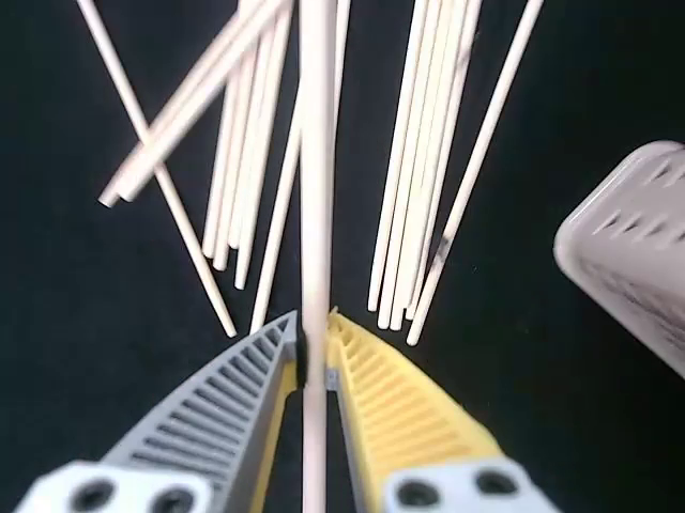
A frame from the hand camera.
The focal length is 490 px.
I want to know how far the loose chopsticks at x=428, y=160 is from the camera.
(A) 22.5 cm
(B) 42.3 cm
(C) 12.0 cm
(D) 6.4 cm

(A)

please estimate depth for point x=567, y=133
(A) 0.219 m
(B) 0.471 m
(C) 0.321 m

(A)

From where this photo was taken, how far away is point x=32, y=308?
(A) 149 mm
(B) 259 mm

(B)

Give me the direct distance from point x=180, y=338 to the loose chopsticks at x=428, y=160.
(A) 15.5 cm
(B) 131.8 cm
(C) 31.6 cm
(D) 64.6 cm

(A)

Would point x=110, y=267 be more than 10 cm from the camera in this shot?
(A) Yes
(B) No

(A)

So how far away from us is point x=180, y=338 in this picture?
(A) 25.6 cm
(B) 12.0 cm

(A)

